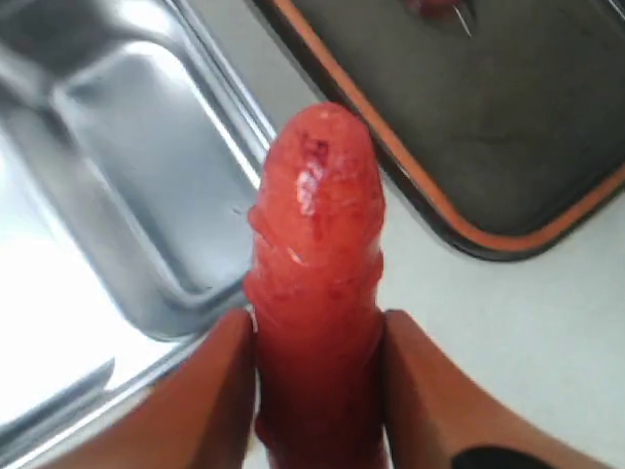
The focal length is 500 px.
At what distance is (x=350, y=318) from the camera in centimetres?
8.9

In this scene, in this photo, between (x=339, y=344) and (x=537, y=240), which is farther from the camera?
(x=537, y=240)

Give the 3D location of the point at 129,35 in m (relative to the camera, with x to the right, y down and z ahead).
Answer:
(-0.089, -0.097, 0.244)

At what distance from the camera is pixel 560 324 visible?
246 millimetres

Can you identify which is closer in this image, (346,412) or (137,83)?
(346,412)

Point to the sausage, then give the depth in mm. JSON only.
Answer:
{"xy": [317, 289], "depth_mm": 85}

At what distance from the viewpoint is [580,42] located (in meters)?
0.25

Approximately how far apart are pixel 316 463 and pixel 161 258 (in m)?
0.17

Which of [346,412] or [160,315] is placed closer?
[346,412]

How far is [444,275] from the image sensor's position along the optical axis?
0.25 meters

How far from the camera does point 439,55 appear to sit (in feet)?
0.81

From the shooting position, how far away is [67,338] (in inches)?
9.51

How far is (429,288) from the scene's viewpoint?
246 millimetres

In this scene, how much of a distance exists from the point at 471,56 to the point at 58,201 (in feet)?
0.68

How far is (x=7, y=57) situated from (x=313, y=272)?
0.660 ft

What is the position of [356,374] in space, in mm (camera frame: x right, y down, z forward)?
(8, 24, 89)

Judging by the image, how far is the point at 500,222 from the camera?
0.801ft

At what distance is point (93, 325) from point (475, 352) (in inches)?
7.13
